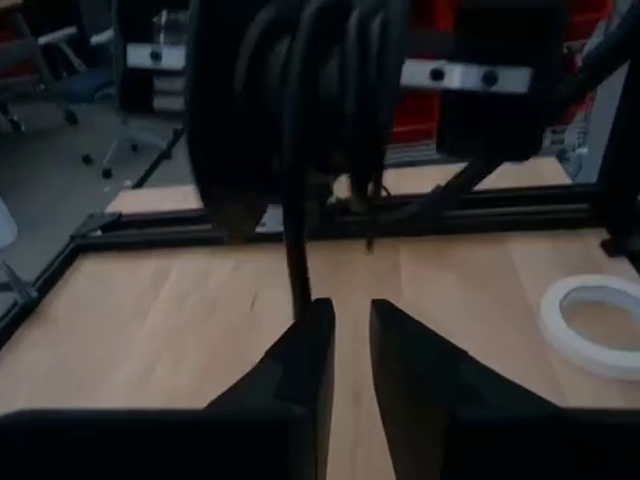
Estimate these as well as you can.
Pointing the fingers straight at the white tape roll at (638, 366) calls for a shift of 26.2 centimetres to the right and 16.1 centimetres down.
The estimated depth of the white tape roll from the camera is 35.5 centimetres.
